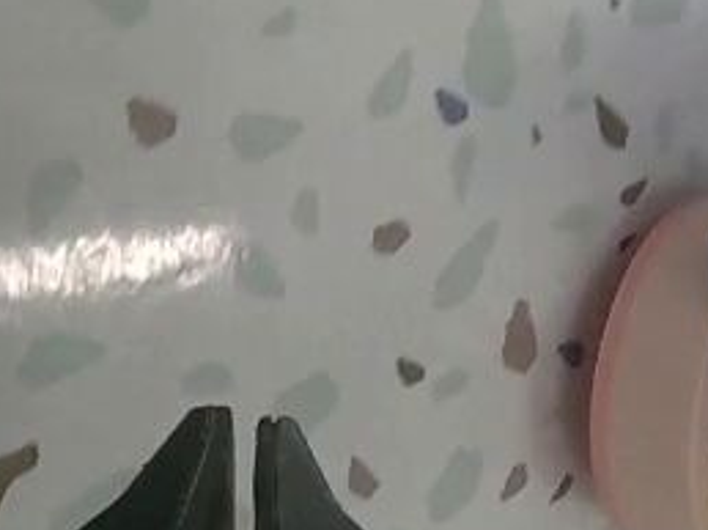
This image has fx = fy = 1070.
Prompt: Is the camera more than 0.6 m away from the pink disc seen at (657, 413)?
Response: No

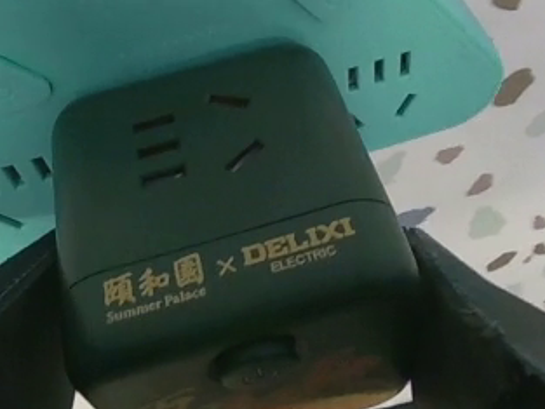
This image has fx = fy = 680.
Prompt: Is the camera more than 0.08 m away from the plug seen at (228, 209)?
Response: Yes

